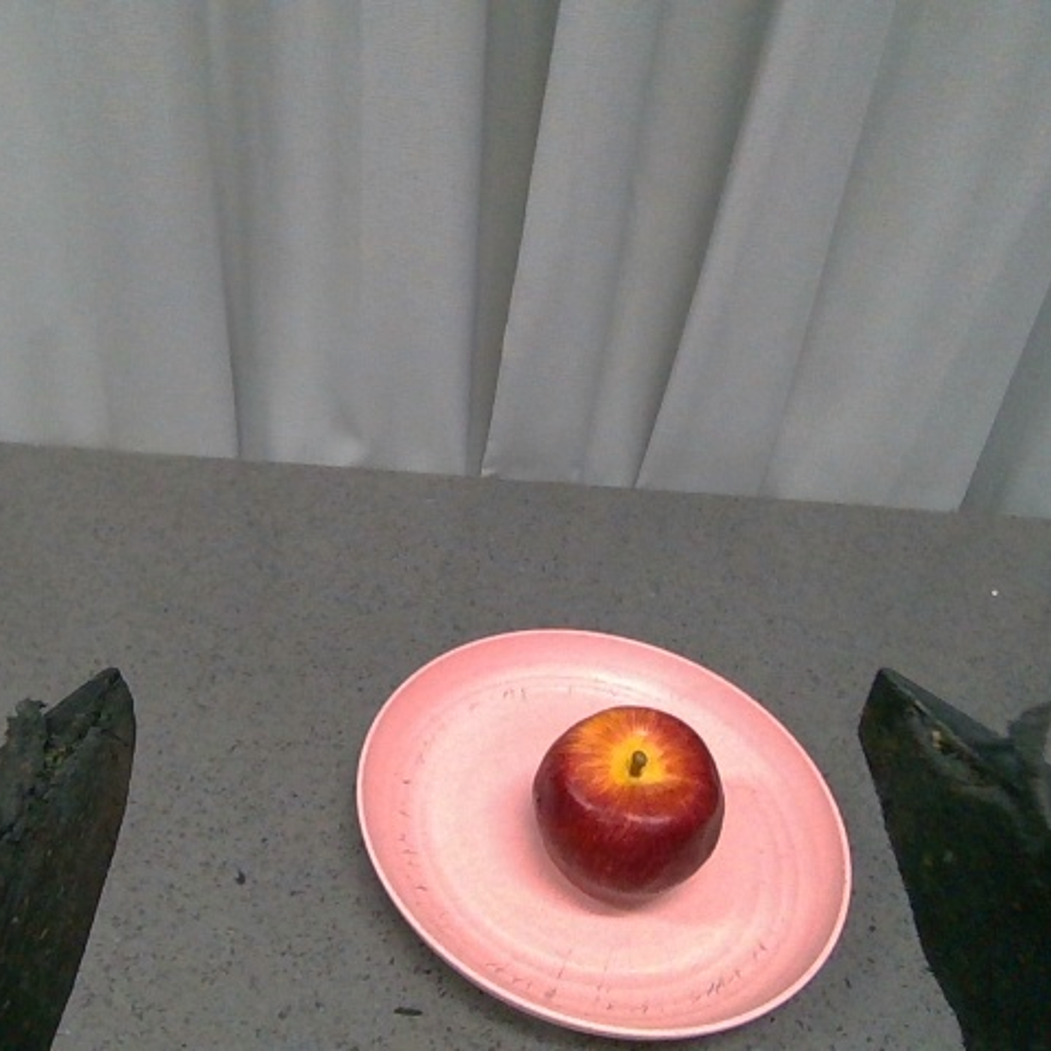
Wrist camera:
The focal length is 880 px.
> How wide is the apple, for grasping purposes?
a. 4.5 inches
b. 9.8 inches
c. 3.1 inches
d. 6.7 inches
c.
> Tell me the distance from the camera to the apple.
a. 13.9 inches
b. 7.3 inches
a.
